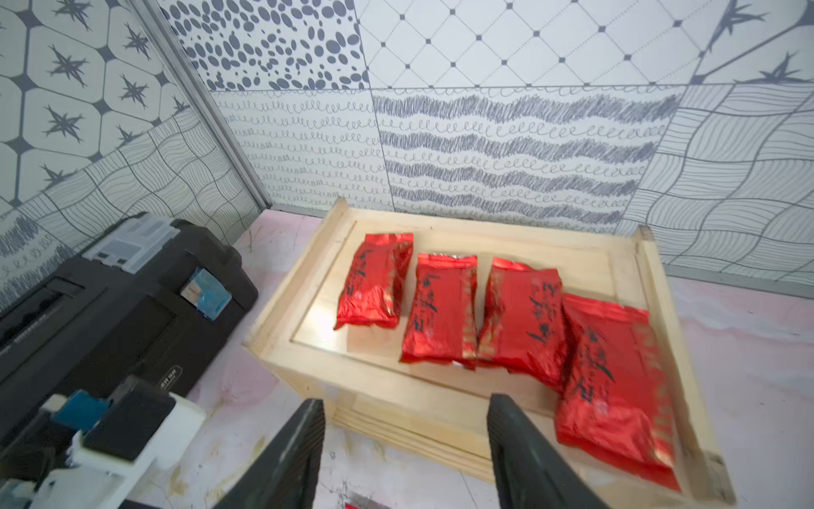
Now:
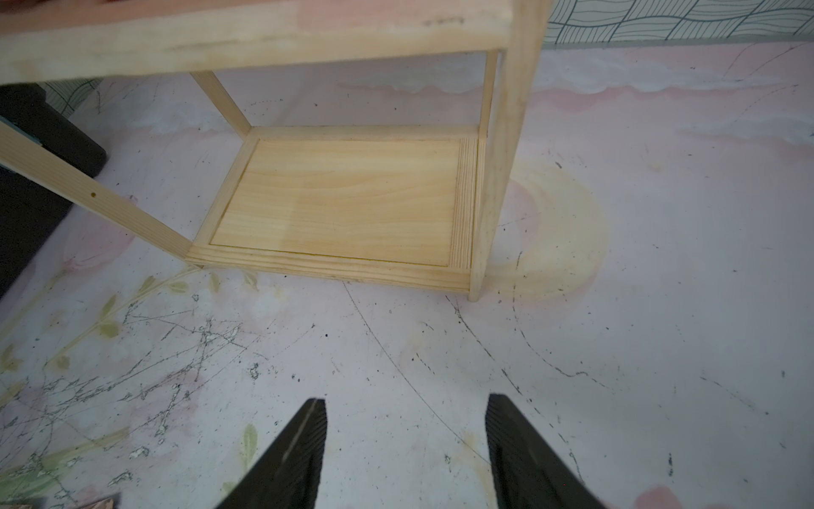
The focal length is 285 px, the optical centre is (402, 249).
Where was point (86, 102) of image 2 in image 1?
[240, 240]
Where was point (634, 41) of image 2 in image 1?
[692, 270]
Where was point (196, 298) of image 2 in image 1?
[333, 456]
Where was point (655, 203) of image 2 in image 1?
[737, 450]
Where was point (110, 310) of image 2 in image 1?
[261, 450]
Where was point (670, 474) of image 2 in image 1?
out of view
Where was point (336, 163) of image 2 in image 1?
hidden
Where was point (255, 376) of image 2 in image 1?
out of view
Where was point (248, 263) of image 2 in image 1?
[385, 438]
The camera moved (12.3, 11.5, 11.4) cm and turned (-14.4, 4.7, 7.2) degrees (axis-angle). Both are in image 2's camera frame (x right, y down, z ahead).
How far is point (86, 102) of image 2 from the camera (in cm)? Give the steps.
Same point in image 1: (240, 240)
Lens distortion: small, but non-square pixels can throw off triangulation
Depth by eye ≈ 51.4 cm
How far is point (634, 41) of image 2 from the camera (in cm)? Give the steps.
Same point in image 1: (692, 270)
Lens distortion: small, but non-square pixels can throw off triangulation
Depth by eye ≈ 38.6 cm
